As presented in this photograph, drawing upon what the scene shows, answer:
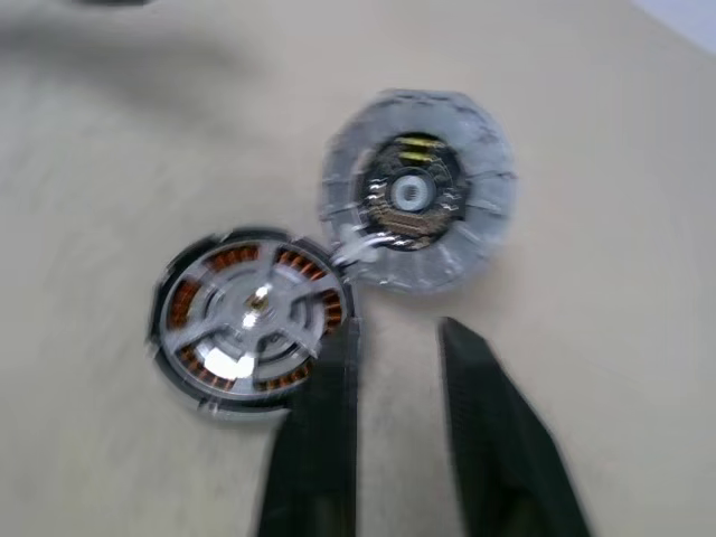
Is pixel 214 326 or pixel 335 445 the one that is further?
pixel 214 326

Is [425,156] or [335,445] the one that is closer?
[335,445]

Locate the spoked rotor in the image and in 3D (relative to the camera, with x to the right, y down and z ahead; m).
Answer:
(293, 300), at (-0.021, 0.012, 0.163)

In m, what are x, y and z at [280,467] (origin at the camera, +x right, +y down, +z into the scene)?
(-0.010, 0.029, 0.064)

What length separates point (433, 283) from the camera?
6.35 inches

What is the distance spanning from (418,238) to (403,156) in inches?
1.24

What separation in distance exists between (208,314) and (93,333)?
0.138ft

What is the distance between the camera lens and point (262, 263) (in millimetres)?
169

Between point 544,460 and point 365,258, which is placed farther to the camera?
point 365,258

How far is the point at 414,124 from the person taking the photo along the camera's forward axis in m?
0.16

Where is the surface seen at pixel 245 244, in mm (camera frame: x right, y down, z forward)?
(-41, -9, 172)

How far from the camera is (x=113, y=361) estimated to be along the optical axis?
154 mm

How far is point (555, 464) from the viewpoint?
6.7 cm

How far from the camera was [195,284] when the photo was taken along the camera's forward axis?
16.5 centimetres

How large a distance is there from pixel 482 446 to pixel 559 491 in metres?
0.01

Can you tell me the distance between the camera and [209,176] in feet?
0.67

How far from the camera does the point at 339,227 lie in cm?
17.1

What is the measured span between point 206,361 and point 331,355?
8.8 centimetres
